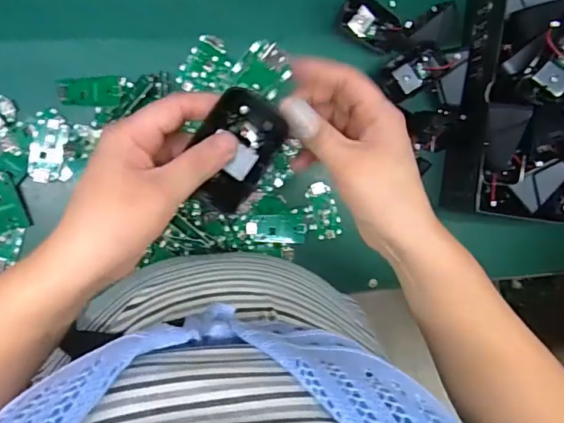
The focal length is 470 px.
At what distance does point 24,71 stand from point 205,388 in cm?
49.8

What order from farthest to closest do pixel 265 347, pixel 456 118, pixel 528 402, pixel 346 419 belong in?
pixel 456 118
pixel 528 402
pixel 265 347
pixel 346 419

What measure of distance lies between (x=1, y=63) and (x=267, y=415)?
0.529m

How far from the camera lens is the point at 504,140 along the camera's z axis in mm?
454

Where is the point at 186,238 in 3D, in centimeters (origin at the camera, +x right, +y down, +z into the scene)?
(-10.0, 2.8, 50.0)

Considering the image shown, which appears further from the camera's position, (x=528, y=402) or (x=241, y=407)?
(x=528, y=402)

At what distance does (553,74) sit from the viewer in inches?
16.61

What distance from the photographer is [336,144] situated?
28.2cm

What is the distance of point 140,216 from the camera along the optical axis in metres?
0.246

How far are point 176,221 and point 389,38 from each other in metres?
0.304

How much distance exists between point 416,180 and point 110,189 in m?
0.172

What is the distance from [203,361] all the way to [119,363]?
0.043m

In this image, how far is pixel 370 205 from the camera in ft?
0.924

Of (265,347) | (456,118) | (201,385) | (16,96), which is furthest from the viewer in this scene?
(16,96)

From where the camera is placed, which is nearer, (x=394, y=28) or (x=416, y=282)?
(x=416, y=282)

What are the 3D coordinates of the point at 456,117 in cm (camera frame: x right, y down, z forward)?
(19.1, -10.3, 50.8)

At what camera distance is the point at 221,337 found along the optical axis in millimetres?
277

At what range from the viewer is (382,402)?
20.3 centimetres

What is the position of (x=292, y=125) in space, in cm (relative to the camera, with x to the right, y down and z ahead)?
(0.6, -5.1, 28.2)

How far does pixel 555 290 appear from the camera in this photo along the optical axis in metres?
1.127

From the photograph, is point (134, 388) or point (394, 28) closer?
point (134, 388)

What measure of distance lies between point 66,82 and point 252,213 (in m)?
0.235

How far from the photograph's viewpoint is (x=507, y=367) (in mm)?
279
